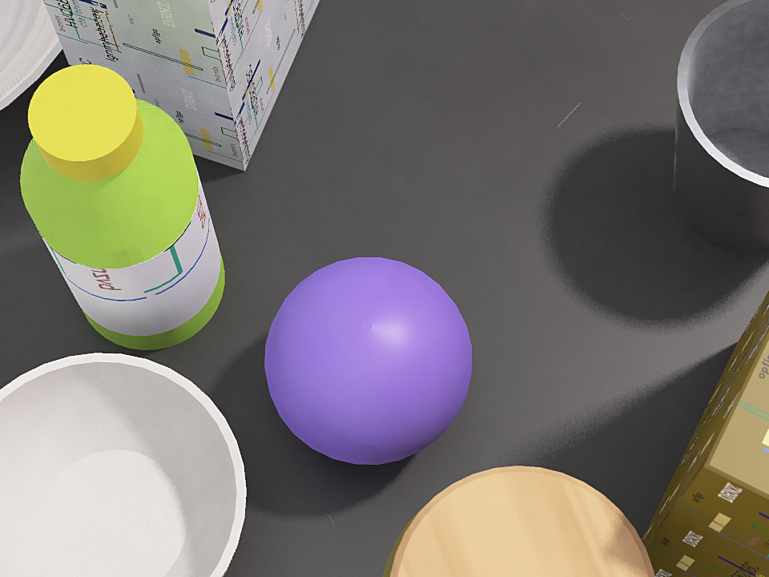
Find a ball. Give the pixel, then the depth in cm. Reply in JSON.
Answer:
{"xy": [368, 361], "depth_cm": 47.3}

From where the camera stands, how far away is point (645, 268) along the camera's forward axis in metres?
0.553

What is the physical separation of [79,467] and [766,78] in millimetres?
268

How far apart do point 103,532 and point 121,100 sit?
156 millimetres

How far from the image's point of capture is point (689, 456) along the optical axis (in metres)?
0.473

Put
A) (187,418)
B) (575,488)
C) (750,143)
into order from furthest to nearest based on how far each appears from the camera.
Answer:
1. (750,143)
2. (187,418)
3. (575,488)

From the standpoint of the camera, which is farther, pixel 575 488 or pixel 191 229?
pixel 191 229

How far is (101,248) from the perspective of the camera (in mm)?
461

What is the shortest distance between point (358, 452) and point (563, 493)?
0.338 feet

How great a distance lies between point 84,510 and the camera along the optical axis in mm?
520

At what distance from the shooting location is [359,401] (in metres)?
0.475

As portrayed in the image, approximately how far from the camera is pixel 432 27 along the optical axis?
0.589m

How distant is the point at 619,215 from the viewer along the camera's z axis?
56.1 cm

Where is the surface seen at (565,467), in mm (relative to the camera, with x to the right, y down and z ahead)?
(61, 60, 528)

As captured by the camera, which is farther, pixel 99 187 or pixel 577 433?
pixel 577 433

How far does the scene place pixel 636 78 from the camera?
580 mm

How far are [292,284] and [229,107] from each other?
0.225 feet

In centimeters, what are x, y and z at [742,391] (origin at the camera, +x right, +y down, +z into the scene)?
(8.4, 2.4, 37.0)
